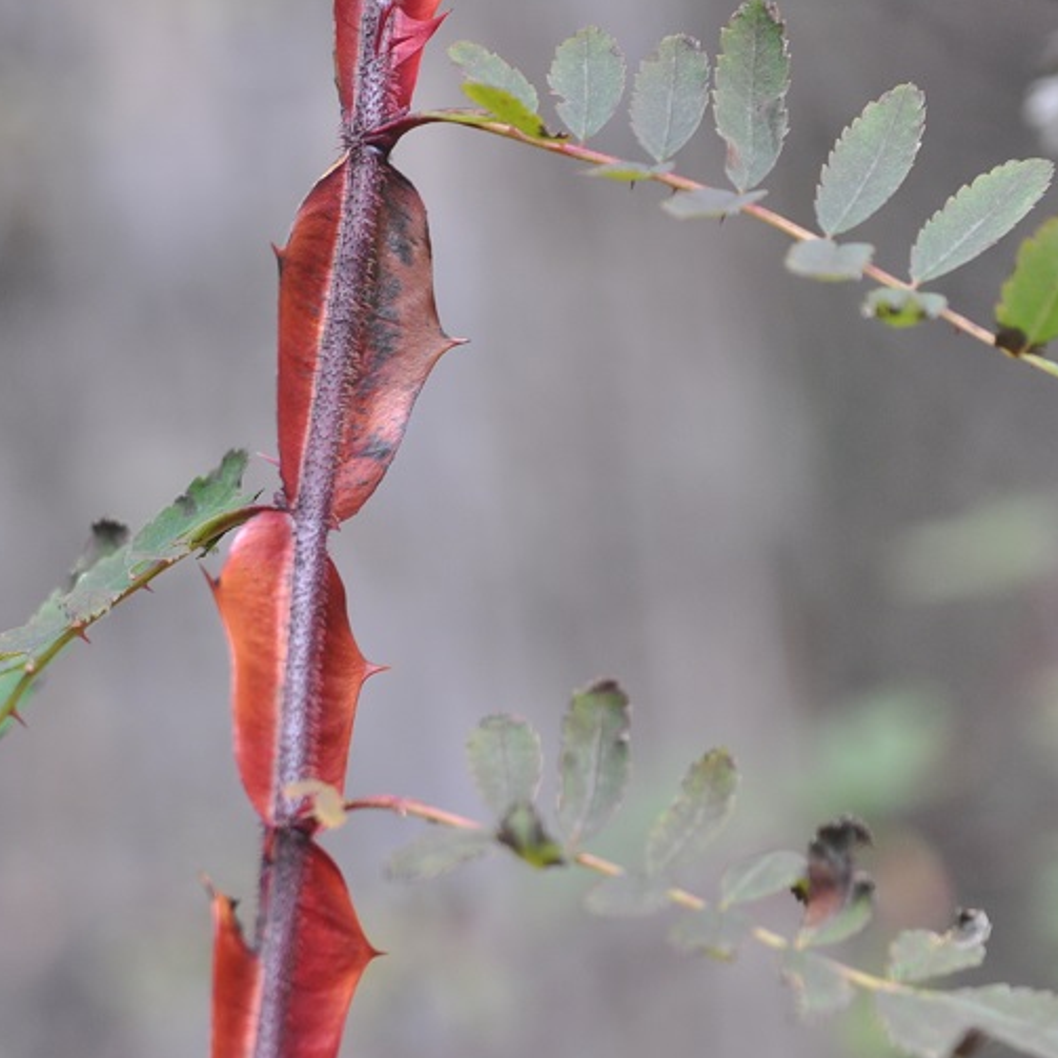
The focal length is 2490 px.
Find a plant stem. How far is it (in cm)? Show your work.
Position in the image: (669, 181)
Edge pixels: (398, 118), (1023, 358)
Size in the image = √((1023 - 398)² + (358 - 118)²) = 669 px
Actual size ≈ 4.5 cm
Depth = focal length × actual size / size in the image = 2490 × 4.5 / 669 = 16.7 cm
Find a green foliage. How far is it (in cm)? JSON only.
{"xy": [855, 198], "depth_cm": 18.2}
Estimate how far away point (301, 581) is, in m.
0.168
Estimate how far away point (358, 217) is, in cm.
16.9
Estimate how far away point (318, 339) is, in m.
0.170
